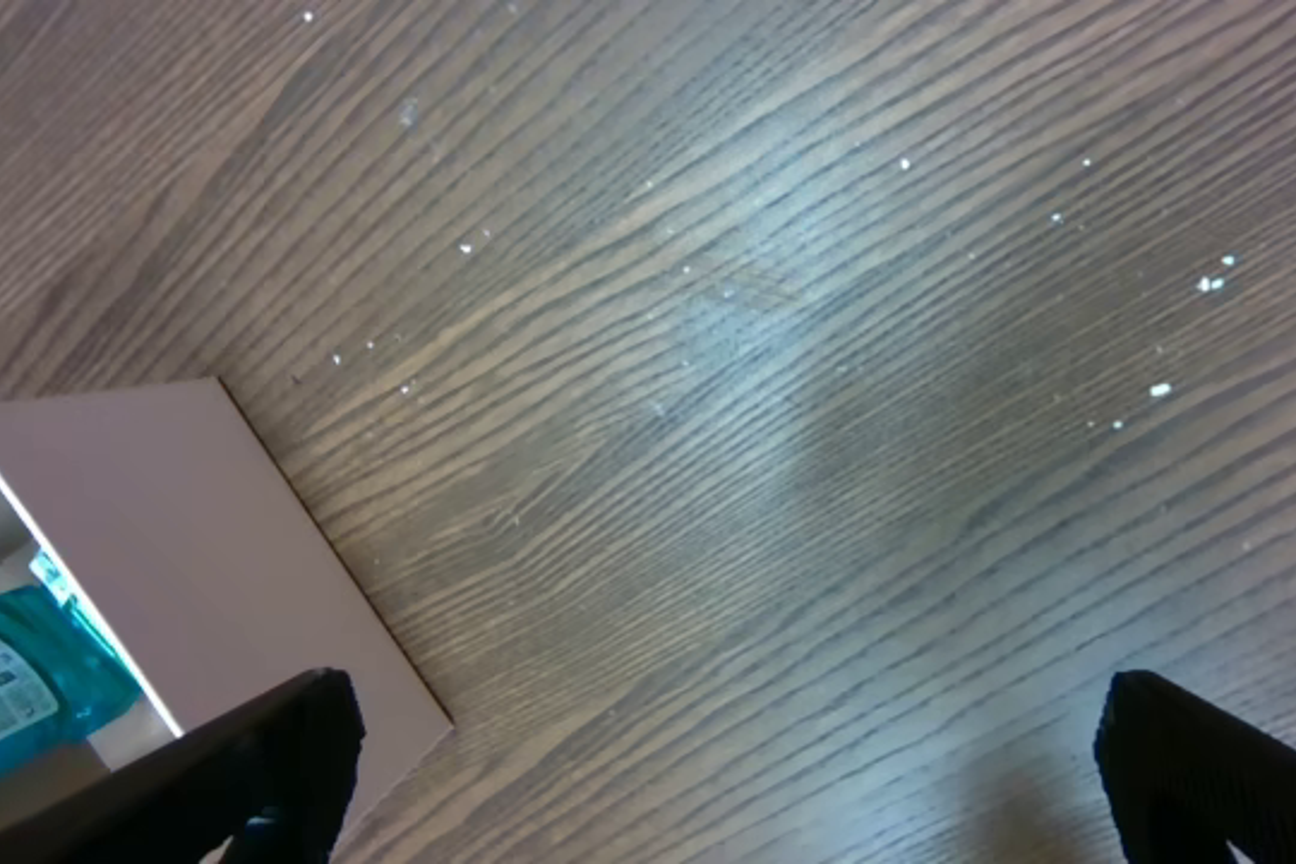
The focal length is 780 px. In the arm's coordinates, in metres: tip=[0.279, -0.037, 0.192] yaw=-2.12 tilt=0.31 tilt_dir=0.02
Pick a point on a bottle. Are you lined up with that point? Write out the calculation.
Bottle: at (44, 685)
Spot straight below the gripper: (814, 432)
Offset right in the image: about -0.323 m
Offset up in the image: about -0.114 m
Image right, in the arm's axes = (cos(yaw), sin(yaw)) = (cos(-2.12), sin(-2.12)) = (-0.522, -0.853)
Image up, in the arm's axes = (-sin(yaw), cos(yaw)) = (0.853, -0.522)
Move = offset right * image right + offset up * image up = -0.323 * (-0.522, -0.853) + (-0.114) * (0.853, -0.522) = (0.071, 0.335) m
Target = tip + move = (0.279, -0.037) + (0.071, 0.335) = (0.350, 0.298) m
Distance to move = sqrt(0.071^2 + 0.335^2) = 0.342 m
Lined up (within 0.02 m)? 0.342 >= 0.02, so no
